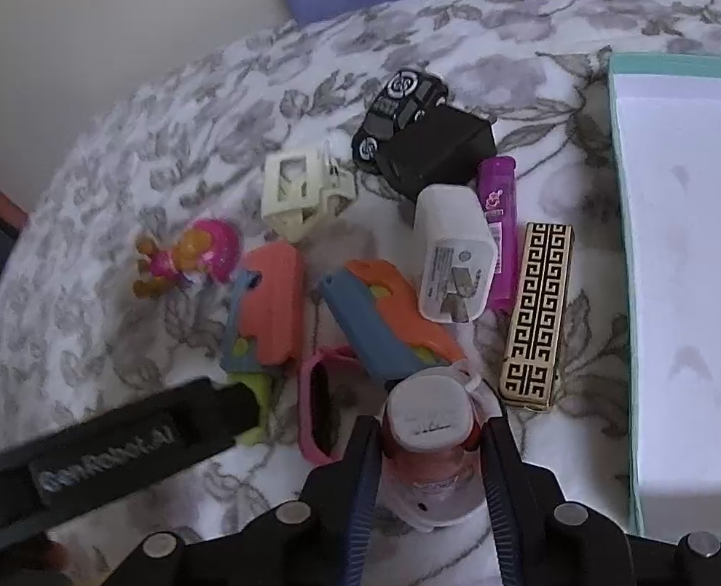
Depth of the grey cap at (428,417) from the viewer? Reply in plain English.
Estimated at 108 mm.
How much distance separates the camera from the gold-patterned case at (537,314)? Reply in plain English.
166 mm.
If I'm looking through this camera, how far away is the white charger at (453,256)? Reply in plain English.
It's 163 mm away.
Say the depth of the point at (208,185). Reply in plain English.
Roughly 341 mm from the viewpoint.
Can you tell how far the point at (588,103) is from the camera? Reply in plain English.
Close to 220 mm.
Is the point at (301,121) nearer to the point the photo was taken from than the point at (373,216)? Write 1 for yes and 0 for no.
0
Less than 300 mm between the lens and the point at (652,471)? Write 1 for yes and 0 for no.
1
